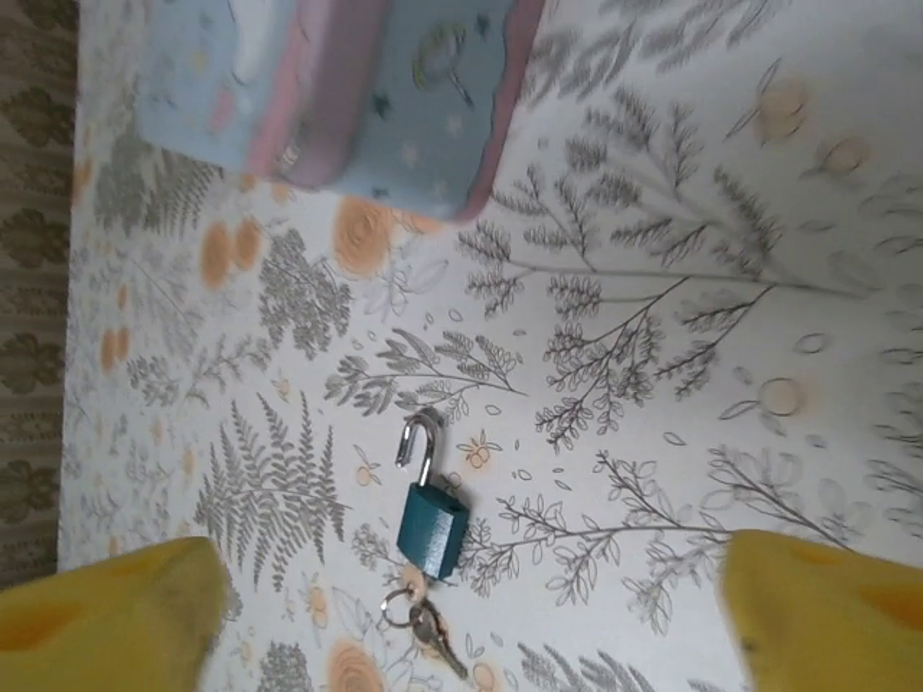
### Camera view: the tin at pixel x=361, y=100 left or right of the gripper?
left

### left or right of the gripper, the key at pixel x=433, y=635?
left

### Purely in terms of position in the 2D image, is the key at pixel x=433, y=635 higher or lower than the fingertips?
lower

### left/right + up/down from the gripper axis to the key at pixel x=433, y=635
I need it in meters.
left: 0.01 meters and down: 0.11 meters

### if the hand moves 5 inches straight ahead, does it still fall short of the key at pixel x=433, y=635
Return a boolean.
false

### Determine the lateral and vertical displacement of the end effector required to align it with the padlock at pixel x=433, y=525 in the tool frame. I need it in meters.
left: 0.01 meters and down: 0.06 meters

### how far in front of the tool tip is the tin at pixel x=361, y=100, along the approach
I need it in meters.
0.09 meters

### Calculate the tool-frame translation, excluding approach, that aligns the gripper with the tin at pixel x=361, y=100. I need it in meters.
left: 0.03 meters and up: 0.07 meters

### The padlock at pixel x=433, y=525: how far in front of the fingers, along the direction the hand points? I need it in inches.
3 inches

